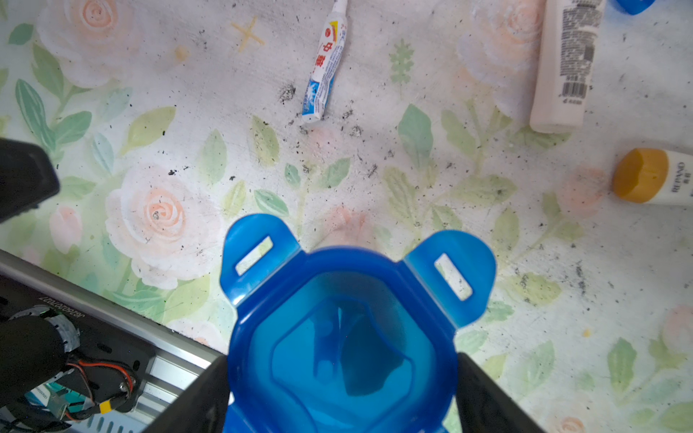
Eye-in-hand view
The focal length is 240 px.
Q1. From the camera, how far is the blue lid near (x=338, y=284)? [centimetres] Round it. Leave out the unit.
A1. 9

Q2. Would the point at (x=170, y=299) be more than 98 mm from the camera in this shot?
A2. yep

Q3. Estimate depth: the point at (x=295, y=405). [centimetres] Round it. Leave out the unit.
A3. 9

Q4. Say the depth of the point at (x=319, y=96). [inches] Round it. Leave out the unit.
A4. 8

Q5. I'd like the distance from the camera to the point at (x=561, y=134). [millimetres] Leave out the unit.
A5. 223

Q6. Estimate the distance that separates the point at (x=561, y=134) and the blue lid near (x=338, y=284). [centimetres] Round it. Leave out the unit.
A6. 26

